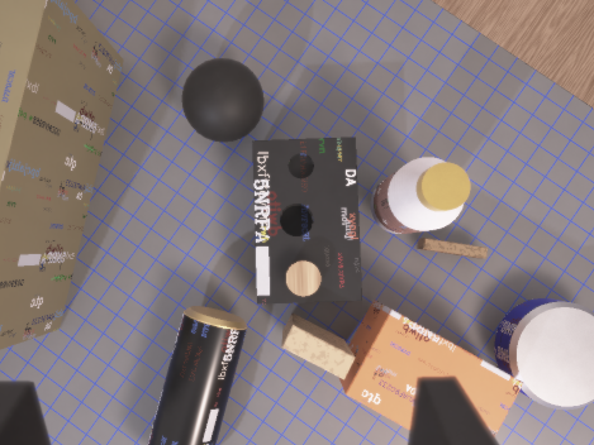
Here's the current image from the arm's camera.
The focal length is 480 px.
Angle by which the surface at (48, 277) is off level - 90°
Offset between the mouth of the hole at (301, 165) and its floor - 0.8 centimetres
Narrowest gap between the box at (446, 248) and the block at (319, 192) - 5.6 centimetres
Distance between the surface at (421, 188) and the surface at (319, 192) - 9.1 centimetres
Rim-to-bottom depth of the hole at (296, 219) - 2.1 centimetres
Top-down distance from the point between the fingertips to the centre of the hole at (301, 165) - 10.4 centimetres
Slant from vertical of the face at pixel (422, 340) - 90°
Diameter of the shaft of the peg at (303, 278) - 2.6 centimetres
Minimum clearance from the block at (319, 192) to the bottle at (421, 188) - 1.8 centimetres
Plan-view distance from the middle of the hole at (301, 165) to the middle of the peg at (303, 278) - 8.6 centimetres
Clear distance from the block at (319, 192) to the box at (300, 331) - 1.4 centimetres
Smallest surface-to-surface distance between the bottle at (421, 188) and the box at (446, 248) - 0.8 centimetres
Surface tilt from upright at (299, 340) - 90°
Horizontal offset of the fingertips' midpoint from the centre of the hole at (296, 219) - 6.3 centimetres
